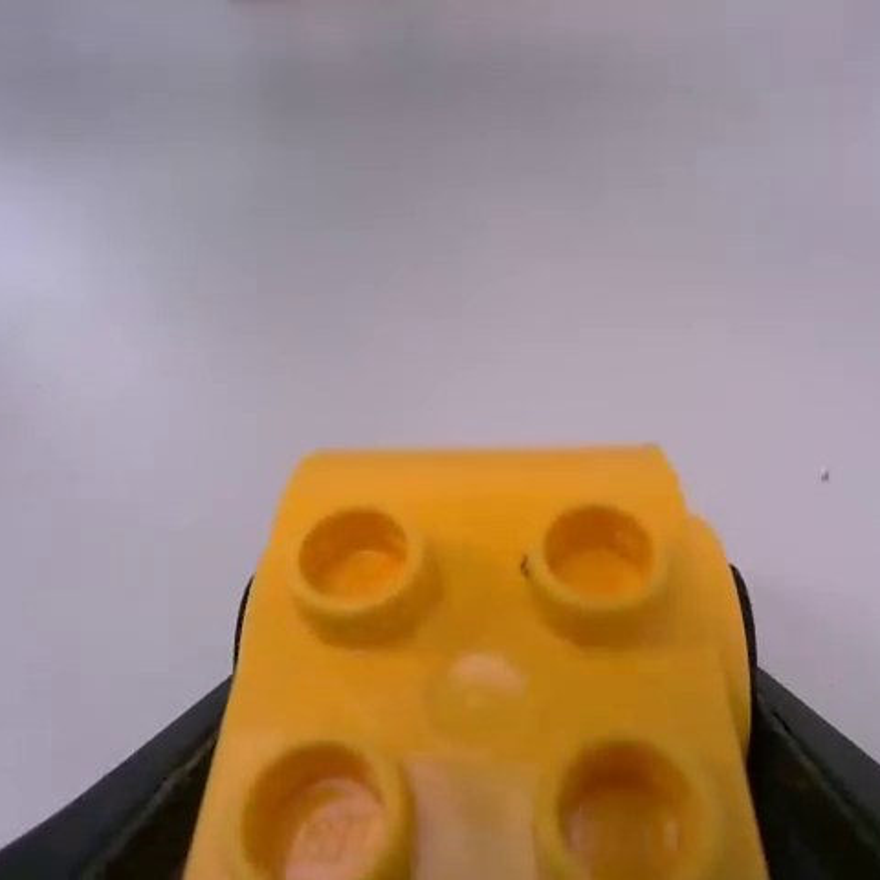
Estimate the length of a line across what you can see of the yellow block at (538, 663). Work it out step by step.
True span ≈ 5.1 cm
Edge pixels: (237, 663), (747, 663)
Apparent span = 747 − 237 = 510 px
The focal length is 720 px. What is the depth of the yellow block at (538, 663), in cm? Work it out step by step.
Depth = focal length × true span ÷ apparent span = 720 × 5.1 ÷ 510 = 7.2 cm
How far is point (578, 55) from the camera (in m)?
0.270
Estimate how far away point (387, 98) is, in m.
0.258
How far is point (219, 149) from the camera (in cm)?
24.2
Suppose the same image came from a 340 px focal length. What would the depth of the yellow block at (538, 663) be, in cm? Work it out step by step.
Depth = focal length × true span ÷ apparent span = 340 × 5.1 ÷ 510 = 3.4 cm
